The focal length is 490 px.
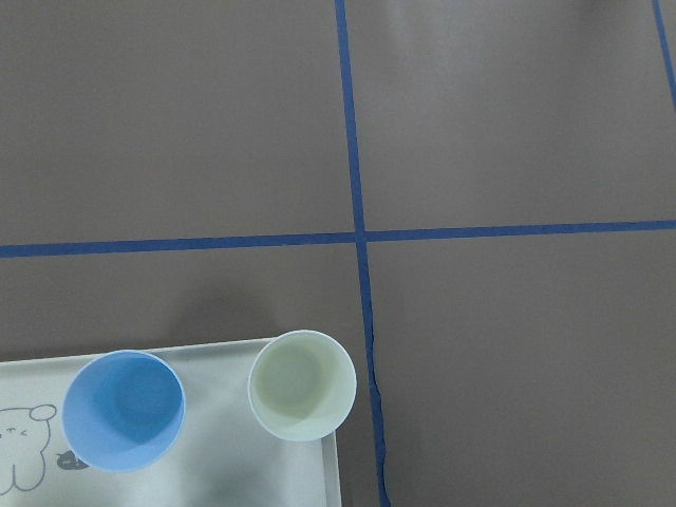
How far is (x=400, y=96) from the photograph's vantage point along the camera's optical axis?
49.3cm

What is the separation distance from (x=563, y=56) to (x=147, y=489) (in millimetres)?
592

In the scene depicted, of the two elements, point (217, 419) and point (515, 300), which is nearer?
point (217, 419)

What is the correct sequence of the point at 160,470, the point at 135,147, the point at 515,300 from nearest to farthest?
the point at 160,470, the point at 135,147, the point at 515,300

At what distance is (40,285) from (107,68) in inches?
7.83

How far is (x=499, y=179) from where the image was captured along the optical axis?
50.1 cm

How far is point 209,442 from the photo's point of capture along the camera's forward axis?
0.403 meters

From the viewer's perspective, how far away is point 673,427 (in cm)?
49.5

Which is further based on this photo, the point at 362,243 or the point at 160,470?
the point at 362,243

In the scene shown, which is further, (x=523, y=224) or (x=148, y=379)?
(x=523, y=224)

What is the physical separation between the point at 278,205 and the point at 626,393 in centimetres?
39.2

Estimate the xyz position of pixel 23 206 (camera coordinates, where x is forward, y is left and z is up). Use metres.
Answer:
(0.404, 0.260, 0.041)

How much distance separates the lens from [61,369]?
0.389 meters

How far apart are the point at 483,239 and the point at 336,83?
0.210m

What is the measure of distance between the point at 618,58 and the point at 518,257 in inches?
10.88

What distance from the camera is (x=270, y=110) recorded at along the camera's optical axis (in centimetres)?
46.2

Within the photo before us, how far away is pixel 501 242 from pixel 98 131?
38.7 centimetres

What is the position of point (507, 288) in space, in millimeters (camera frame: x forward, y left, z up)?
(483, -166, -32)

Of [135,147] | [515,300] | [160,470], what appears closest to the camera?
[160,470]

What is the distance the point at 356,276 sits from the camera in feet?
1.487

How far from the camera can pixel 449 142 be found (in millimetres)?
496

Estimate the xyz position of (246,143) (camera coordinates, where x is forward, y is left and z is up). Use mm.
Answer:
(452, 85, 104)

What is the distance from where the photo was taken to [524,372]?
472 millimetres
